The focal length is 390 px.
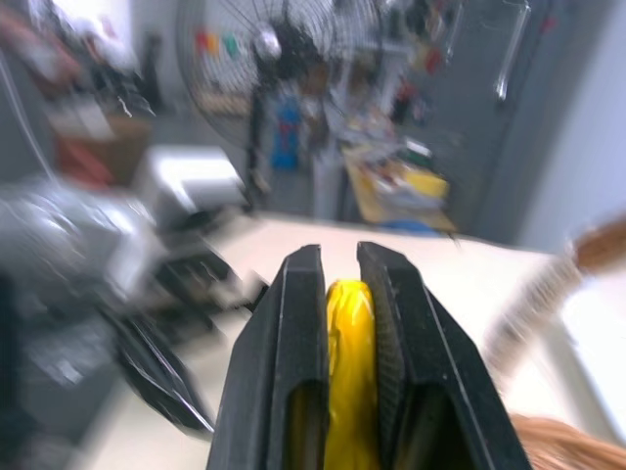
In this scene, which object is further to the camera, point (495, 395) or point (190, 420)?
point (190, 420)

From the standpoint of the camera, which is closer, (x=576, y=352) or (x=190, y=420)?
(x=190, y=420)

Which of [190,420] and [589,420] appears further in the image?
[589,420]

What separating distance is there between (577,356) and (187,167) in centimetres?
44.6

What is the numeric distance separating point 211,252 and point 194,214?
32 millimetres

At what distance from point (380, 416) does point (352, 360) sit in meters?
0.010

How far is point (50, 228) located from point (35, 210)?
1.7 centimetres

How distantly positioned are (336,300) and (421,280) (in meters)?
0.017

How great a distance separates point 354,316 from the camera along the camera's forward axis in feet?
0.246

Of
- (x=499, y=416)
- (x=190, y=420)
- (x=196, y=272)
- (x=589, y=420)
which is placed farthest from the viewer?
(x=589, y=420)

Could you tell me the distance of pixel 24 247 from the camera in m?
0.232

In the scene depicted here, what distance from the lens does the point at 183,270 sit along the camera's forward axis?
0.221 meters

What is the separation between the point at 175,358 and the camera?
0.572 ft

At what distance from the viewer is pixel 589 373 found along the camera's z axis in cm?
39.4

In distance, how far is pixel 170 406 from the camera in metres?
0.153

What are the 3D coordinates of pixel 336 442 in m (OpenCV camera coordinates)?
(0.005, 0.035, 0.065)

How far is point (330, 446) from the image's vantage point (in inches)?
2.56

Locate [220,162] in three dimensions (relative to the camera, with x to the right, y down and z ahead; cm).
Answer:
(-5.2, -4.3, 22.9)

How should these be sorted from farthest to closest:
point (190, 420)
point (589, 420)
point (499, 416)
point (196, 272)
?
point (589, 420)
point (196, 272)
point (190, 420)
point (499, 416)

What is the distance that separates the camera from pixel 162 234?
22.2 centimetres

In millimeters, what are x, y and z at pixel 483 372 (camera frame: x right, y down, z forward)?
(28, 22, 61)

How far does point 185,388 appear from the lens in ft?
0.517

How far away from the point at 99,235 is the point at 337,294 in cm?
19.8
